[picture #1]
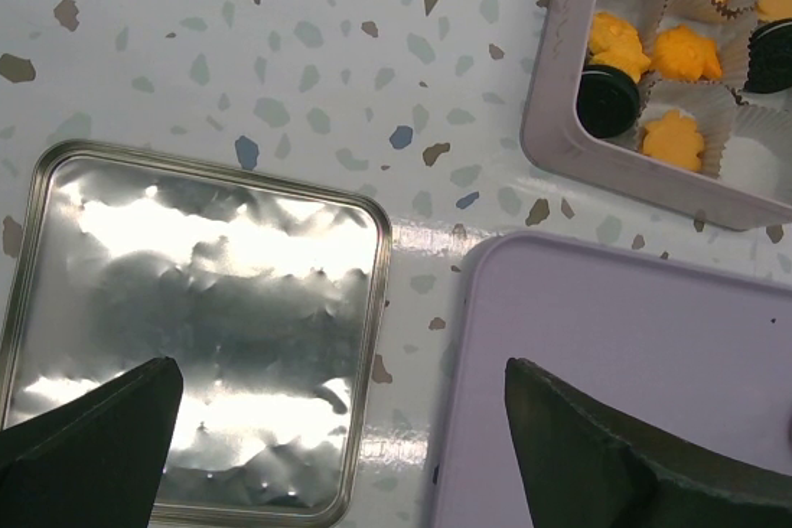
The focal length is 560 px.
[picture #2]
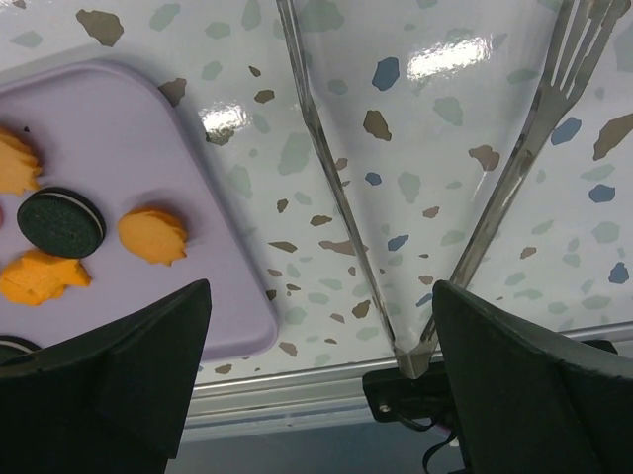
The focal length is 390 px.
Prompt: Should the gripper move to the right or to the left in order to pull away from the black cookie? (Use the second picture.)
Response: Right.

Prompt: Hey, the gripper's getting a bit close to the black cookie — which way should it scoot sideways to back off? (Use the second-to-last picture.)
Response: Left.

